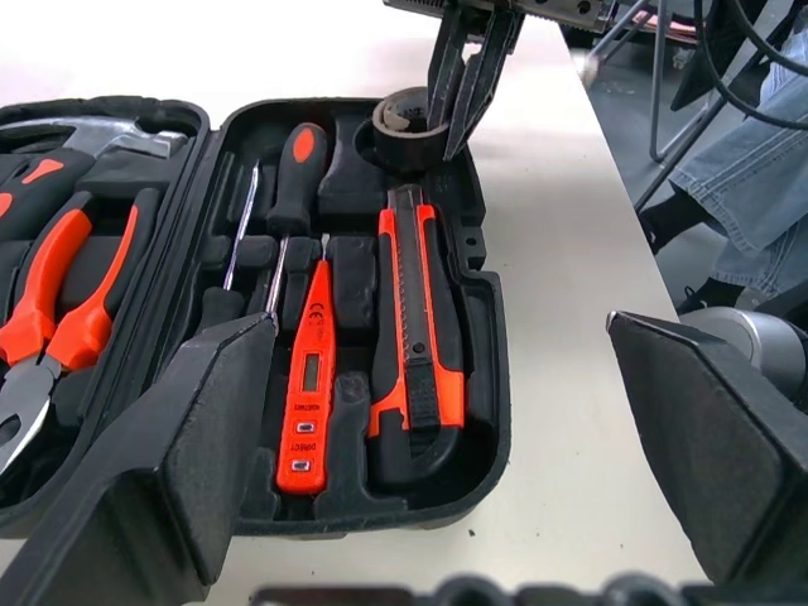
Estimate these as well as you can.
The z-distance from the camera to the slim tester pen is 7.6 in.
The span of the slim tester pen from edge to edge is 0.7 in.
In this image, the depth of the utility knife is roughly 8.3 in.
